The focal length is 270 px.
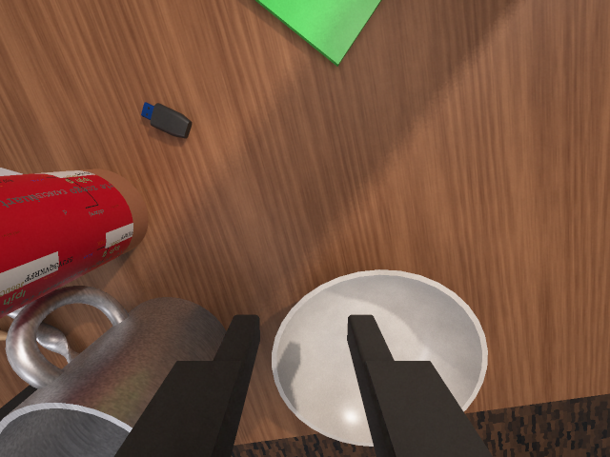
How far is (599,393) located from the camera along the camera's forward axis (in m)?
0.20

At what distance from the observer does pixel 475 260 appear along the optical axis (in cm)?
17.3

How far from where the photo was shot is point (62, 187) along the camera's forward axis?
0.13m

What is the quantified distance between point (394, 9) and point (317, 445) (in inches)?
71.03

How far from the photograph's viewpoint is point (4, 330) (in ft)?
0.67

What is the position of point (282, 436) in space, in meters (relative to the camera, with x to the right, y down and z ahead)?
(-0.018, 0.169, 0.222)

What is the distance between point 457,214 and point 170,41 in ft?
0.63

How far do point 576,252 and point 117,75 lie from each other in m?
0.29

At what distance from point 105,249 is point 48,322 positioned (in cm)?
11.9

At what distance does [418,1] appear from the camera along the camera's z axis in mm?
138

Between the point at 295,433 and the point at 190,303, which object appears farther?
the point at 295,433

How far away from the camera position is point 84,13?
0.15 meters

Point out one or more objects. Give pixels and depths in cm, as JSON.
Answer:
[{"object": "plug", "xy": [167, 120], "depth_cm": 15.4}, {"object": "bowl", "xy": [406, 329], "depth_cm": 18.5}, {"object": "mug", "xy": [99, 372], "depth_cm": 12.7}]

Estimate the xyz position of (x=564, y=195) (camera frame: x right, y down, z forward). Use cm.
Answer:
(15.2, -1.9, 16.0)

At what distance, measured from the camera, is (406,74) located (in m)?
0.15

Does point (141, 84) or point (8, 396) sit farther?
point (8, 396)

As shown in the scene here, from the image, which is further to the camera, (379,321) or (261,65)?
(379,321)

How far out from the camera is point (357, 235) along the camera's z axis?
0.567ft
